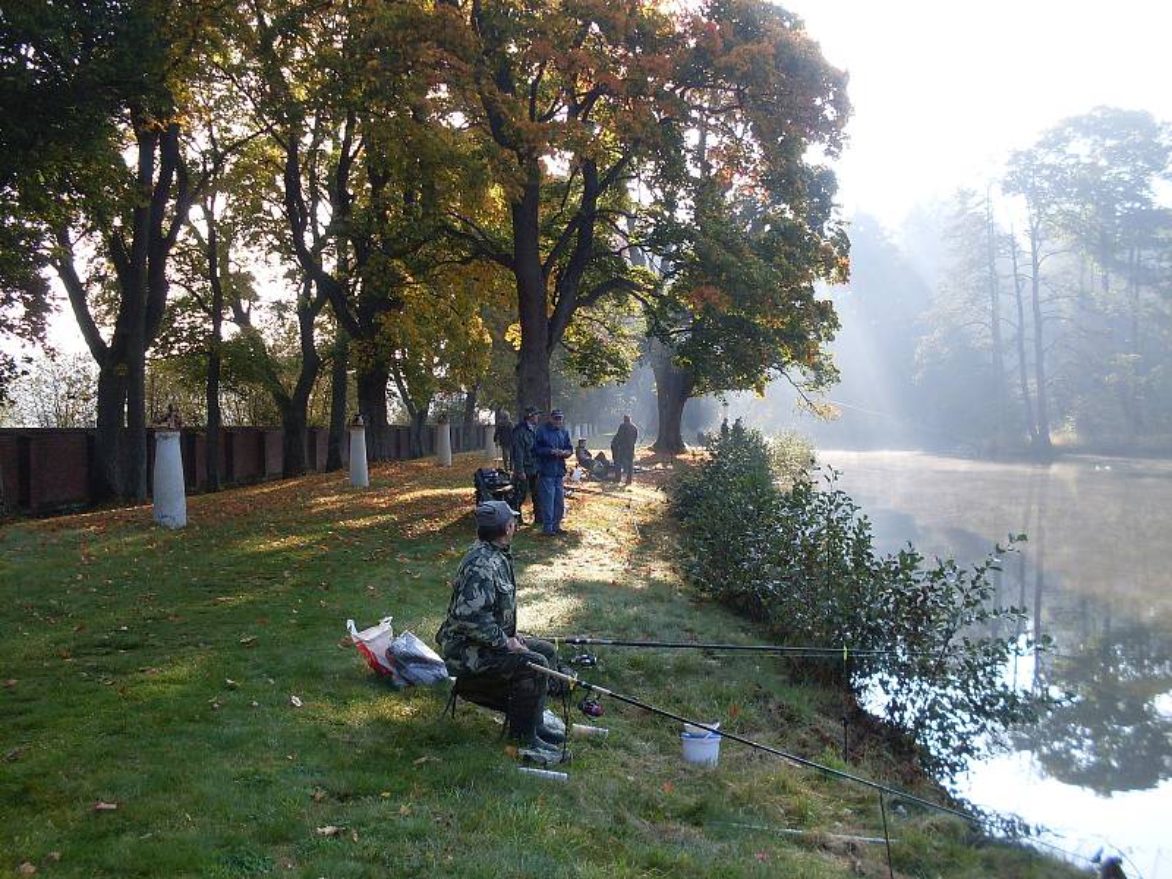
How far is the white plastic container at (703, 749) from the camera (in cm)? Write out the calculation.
Edges: (681, 749), (720, 749)
True size ≈ 27.4 cm
Size in pixels = 720 − 681 = 39 px
Focal length ≈ 950 px
Depth = focal length × true size ÷ size in pixels = 950 × 27.4 ÷ 39 = 667.4 cm
